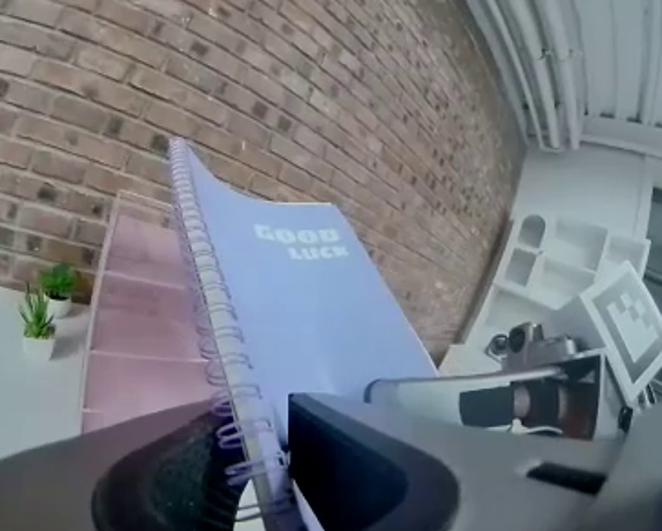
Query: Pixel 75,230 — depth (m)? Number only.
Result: 0.407
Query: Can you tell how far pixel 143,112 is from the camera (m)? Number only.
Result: 0.432
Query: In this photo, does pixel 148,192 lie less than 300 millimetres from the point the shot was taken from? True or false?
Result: False.
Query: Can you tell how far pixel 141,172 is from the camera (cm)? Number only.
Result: 47.0
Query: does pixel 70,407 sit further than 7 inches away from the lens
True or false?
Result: True.
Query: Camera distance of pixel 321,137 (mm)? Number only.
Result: 758
